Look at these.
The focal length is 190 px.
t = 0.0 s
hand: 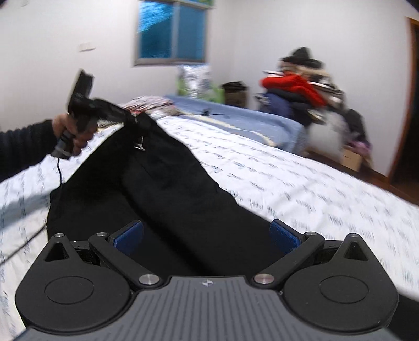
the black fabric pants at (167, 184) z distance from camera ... 35.7 cm
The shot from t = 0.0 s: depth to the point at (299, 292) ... 5.0 cm
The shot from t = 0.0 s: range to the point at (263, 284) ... 5.6 cm
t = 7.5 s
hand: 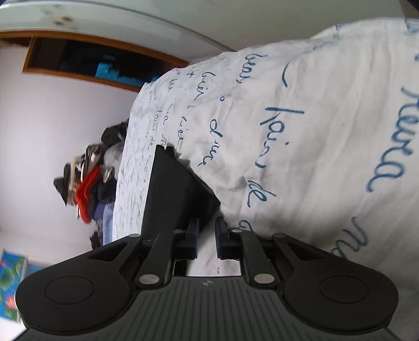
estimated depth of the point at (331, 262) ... 6.0 cm
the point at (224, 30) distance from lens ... 56.2 cm
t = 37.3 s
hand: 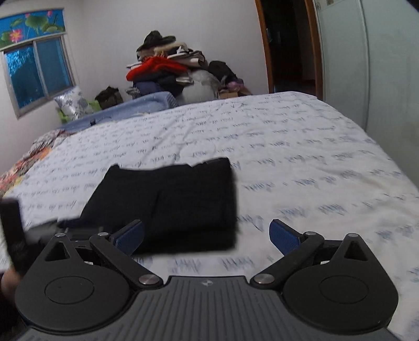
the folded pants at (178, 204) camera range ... 27.4 cm
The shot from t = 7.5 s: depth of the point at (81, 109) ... 202.4 cm
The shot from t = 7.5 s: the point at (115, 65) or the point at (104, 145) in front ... the point at (104, 145)
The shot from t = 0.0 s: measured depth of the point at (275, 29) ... 203.3 cm
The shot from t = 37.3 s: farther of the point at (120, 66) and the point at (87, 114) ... the point at (120, 66)
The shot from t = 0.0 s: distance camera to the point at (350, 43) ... 141.9 cm
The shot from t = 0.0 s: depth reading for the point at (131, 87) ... 205.6 cm
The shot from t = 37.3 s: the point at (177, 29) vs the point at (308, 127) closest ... the point at (308, 127)
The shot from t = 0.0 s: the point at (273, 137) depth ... 93.3 cm
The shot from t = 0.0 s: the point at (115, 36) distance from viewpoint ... 164.6 cm
